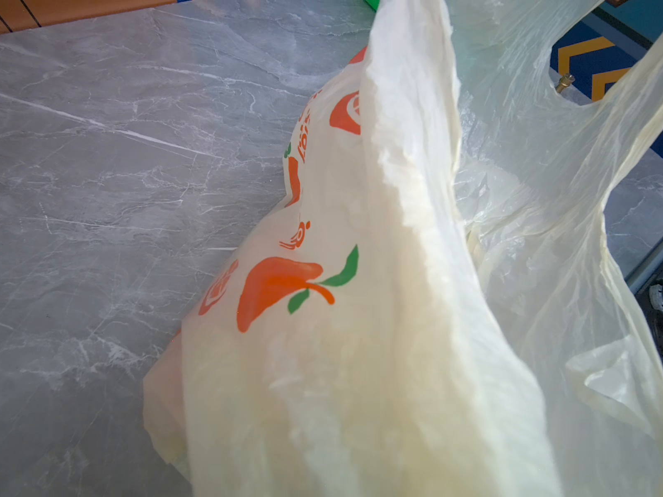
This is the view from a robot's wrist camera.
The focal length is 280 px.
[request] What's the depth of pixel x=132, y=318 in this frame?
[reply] 26.5cm
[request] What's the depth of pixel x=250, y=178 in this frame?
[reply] 33.8cm
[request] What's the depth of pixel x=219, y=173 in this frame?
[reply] 33.7cm
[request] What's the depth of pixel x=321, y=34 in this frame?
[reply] 47.1cm
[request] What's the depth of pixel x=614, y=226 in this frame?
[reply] 35.9cm
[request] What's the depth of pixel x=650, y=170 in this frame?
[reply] 40.8cm
